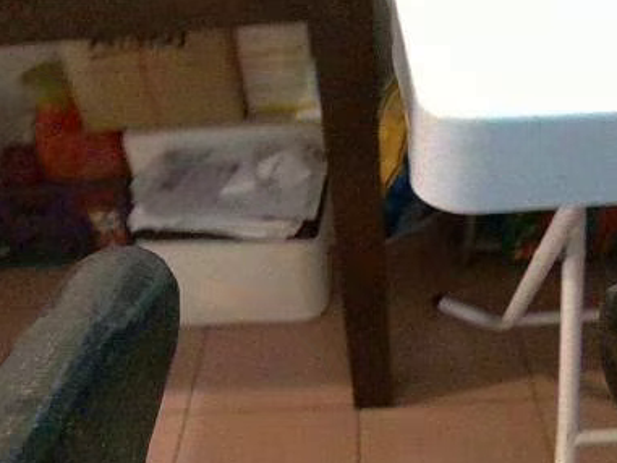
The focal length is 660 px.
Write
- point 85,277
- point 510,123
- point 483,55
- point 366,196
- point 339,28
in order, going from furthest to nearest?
point 366,196 → point 339,28 → point 483,55 → point 510,123 → point 85,277

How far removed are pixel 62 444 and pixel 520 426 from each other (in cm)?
98.8

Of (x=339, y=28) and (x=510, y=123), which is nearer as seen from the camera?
(x=510, y=123)

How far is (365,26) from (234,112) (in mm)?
592

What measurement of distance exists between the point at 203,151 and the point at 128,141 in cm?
15.1

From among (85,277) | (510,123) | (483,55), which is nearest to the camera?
(85,277)

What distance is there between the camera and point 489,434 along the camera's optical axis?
3.104 feet

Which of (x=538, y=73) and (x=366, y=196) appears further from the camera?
(x=366, y=196)

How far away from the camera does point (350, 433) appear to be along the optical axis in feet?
3.225

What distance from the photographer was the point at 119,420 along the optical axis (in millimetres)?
76

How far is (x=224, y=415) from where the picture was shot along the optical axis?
3.426ft

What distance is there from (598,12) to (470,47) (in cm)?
7.4

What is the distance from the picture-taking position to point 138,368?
0.267 feet

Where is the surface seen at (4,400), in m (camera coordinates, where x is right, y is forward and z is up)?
(-0.029, 0.065, -0.016)

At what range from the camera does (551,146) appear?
22.4 cm

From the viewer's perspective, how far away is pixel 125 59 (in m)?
1.160

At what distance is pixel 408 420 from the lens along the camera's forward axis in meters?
0.988

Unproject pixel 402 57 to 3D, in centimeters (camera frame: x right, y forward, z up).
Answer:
(4.3, 30.0, 7.9)

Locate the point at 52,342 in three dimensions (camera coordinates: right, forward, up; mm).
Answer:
(-27, 72, -12)

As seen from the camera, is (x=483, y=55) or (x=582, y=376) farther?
(x=582, y=376)

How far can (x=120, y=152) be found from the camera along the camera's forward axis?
1303mm

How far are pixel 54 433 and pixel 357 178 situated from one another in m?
0.727
